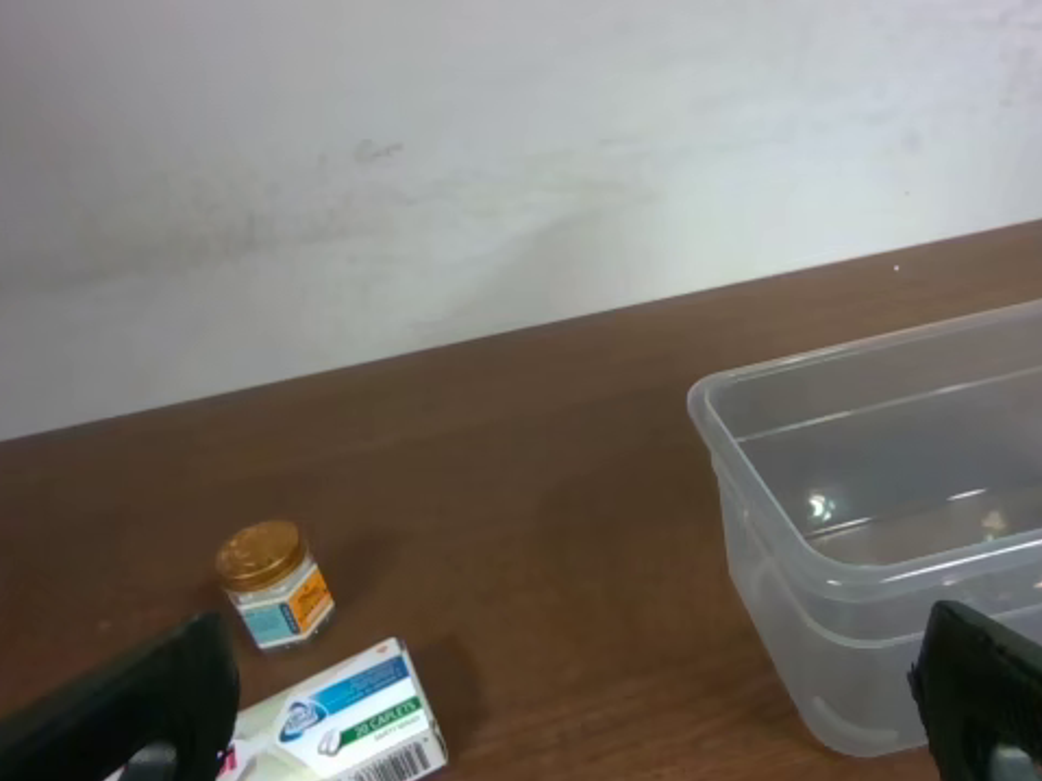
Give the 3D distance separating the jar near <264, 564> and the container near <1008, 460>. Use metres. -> 0.357 m.
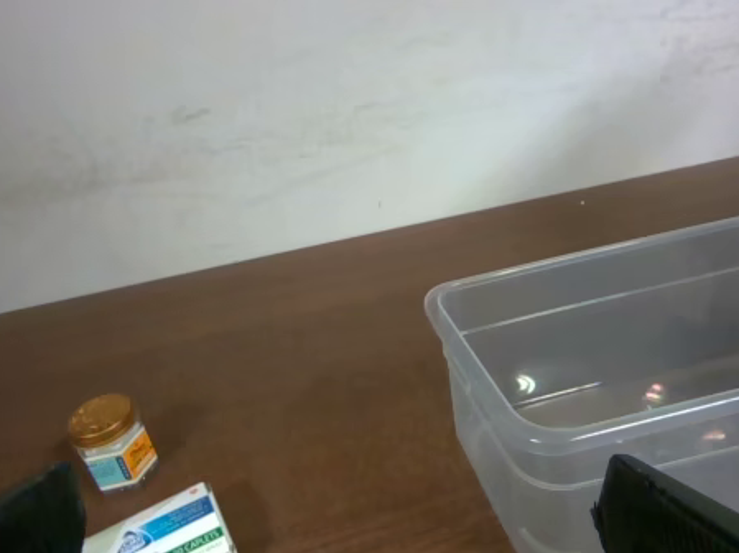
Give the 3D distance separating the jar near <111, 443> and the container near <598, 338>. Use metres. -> 0.304 m.
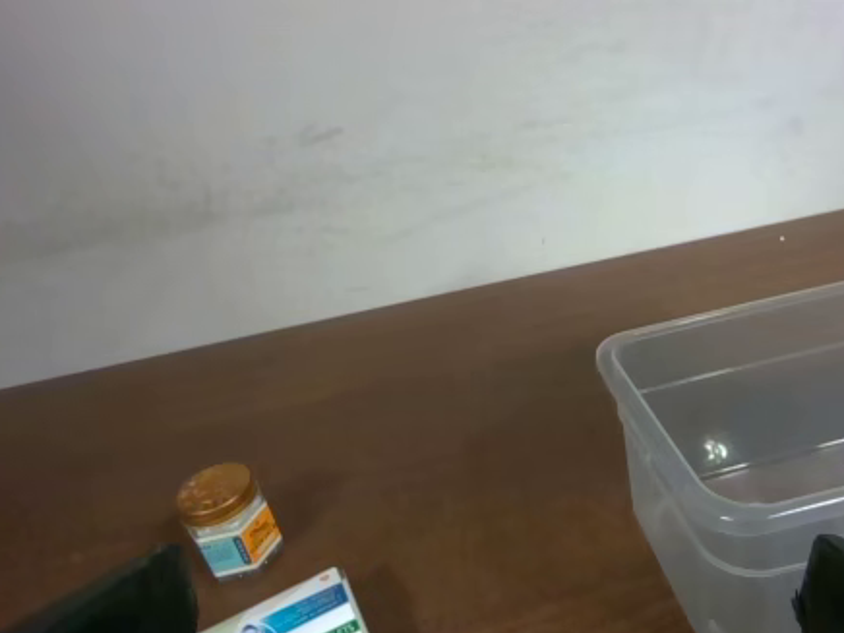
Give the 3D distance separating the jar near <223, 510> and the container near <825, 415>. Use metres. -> 0.321 m.
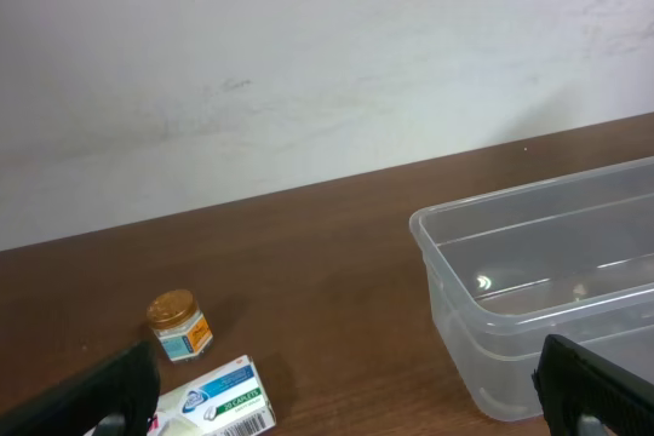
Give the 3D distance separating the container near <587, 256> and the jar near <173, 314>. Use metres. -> 0.357 m.
